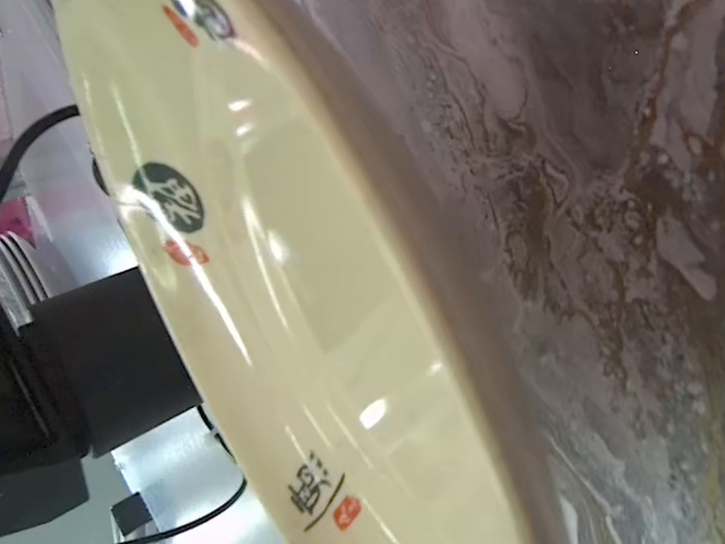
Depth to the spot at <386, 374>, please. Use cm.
Roughly 14.9 cm from the viewpoint.
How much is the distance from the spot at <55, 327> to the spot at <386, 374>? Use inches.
~7.7 in
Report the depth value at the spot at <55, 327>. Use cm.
30.8 cm.
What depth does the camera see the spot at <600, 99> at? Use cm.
The spot at <600, 99> sits about 12.1 cm away.
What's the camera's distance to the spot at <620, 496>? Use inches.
Approximately 6.2 in.
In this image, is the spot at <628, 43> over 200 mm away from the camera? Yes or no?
no
